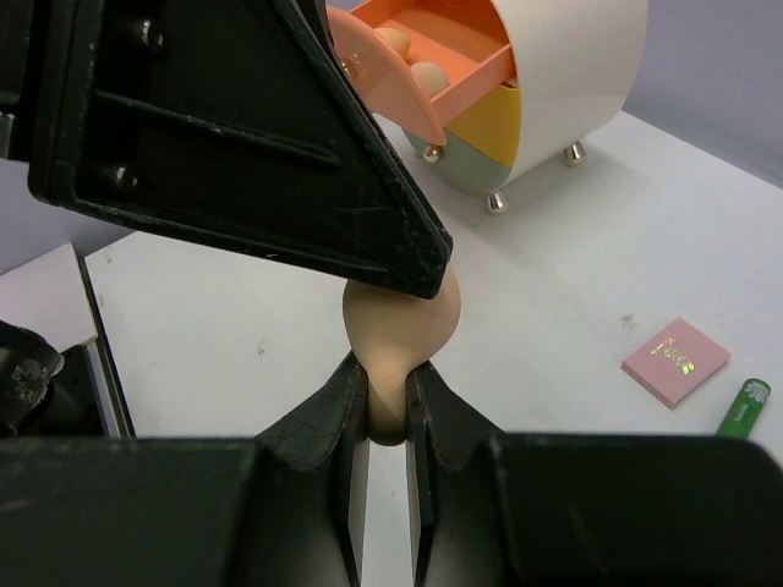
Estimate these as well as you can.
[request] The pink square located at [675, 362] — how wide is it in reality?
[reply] 51mm
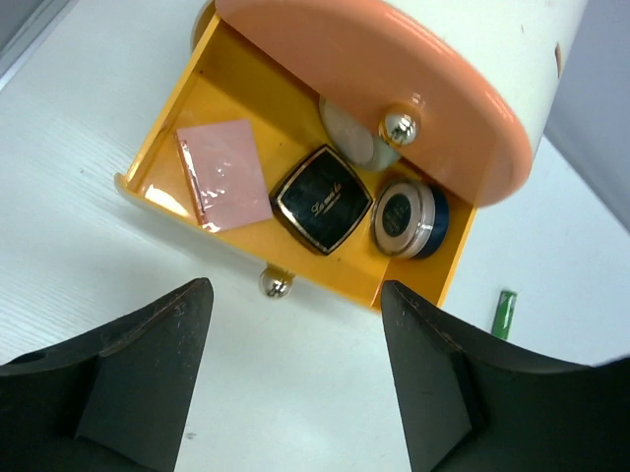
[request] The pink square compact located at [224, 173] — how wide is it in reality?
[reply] 52mm
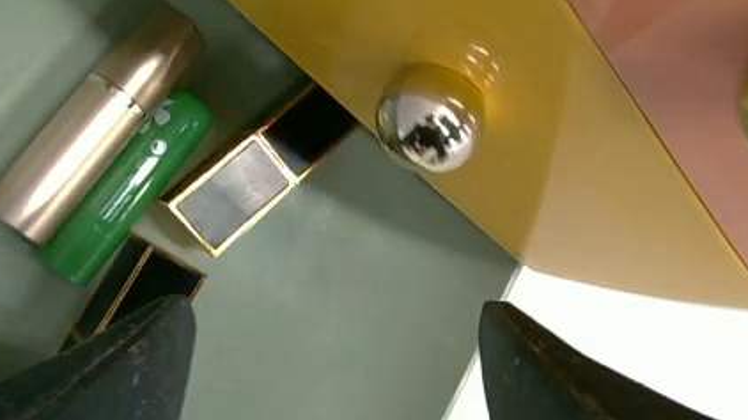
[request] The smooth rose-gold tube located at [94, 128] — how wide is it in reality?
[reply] 21mm
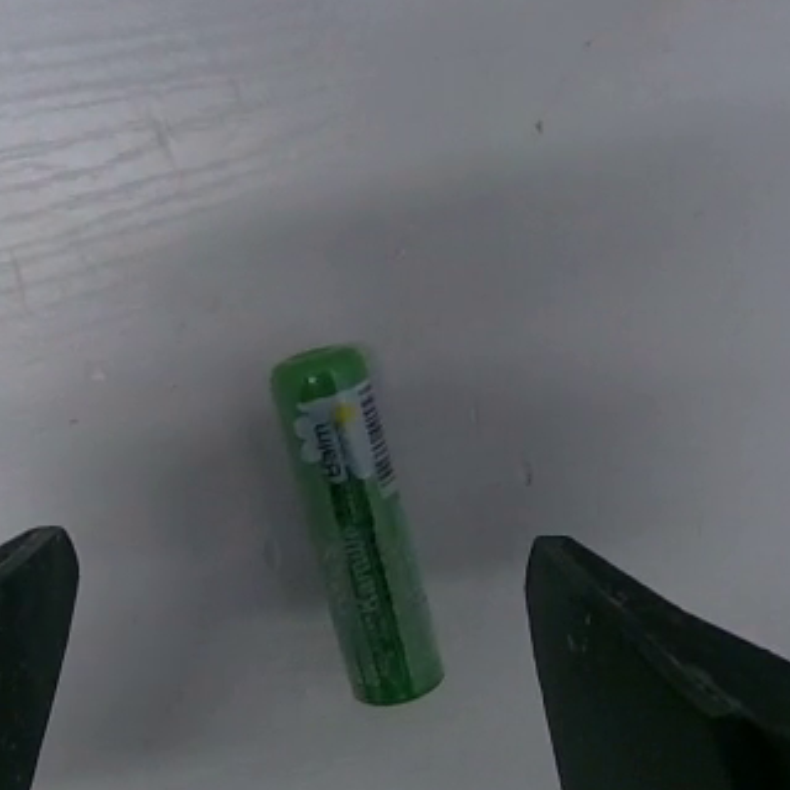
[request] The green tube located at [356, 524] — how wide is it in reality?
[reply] 17mm
